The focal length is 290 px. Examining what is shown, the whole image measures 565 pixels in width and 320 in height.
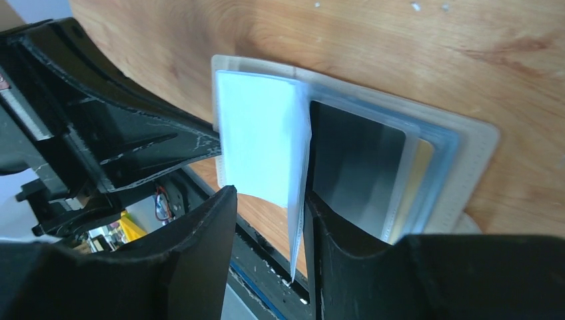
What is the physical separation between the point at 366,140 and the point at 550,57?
0.075 metres

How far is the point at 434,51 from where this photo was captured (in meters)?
0.110

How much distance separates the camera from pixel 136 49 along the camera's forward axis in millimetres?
330

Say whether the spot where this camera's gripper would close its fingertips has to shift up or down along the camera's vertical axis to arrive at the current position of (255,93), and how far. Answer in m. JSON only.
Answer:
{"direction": "up", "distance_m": 0.056}

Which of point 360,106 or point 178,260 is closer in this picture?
point 178,260

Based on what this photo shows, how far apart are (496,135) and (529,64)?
26 mm

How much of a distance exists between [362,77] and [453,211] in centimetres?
7.4

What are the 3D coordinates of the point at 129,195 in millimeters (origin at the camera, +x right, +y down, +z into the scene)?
(-213, 52, 403)

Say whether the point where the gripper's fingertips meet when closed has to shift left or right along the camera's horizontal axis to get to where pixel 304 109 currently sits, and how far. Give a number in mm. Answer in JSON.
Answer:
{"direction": "right", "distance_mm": 20}

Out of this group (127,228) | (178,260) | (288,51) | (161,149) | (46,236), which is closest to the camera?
(178,260)

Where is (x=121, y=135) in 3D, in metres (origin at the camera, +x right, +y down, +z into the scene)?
(-0.100, -0.014, 0.180)

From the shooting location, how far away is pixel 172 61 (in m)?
0.274

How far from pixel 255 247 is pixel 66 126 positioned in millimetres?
206

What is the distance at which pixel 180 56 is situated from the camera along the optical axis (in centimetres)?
26.0

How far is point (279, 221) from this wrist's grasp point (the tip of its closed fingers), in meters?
0.098

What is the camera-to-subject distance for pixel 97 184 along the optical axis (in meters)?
0.186

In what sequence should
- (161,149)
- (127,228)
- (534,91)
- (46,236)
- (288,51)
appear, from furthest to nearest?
(127,228) → (46,236) → (161,149) → (288,51) → (534,91)

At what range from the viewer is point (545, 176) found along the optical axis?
10.0cm

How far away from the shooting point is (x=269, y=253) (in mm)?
294

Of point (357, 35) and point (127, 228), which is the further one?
point (127, 228)

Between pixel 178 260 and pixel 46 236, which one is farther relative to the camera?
pixel 46 236

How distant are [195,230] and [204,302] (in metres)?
0.022

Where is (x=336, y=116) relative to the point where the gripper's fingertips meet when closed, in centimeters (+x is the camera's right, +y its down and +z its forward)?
(3.7, -4.1, 0.6)

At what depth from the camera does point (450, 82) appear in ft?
0.362

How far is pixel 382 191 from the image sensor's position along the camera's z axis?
0.152m

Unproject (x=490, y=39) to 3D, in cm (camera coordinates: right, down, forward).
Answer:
(7.2, -4.1, 9.7)

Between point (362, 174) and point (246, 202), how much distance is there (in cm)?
14.0
